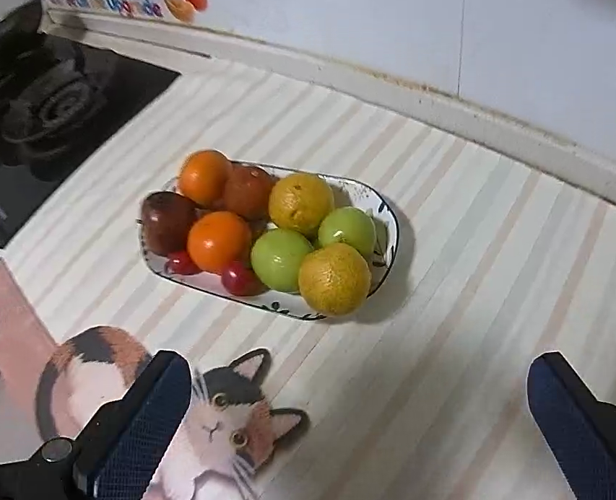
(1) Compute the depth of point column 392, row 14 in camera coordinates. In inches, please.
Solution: 17.2 in
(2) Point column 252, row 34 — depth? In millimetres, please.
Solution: 615 mm
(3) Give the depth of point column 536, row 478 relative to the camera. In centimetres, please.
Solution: 29.0 cm
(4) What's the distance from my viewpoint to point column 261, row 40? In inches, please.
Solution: 24.2 in
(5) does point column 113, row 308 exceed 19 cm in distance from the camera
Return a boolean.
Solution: true
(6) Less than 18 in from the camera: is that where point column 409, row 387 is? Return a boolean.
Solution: true
